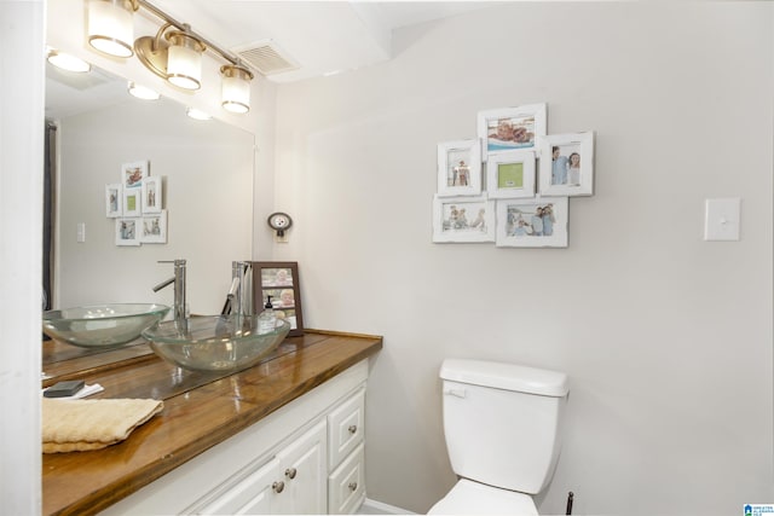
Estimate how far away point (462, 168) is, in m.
1.521
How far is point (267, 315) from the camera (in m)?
1.579
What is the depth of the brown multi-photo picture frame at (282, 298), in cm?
176.8
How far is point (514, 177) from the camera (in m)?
1.436
